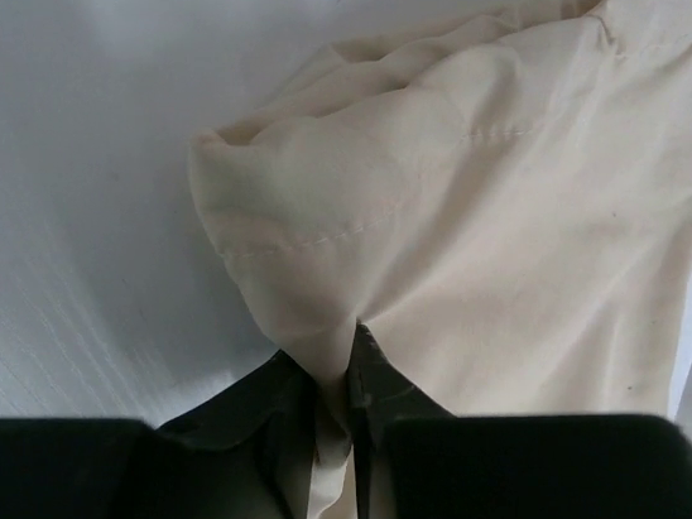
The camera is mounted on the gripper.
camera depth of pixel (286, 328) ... 12.4 cm
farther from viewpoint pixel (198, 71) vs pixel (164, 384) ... pixel (164, 384)
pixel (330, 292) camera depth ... 12.7 cm
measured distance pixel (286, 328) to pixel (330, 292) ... 1.5 cm
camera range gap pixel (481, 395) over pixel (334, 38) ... 6.7 cm
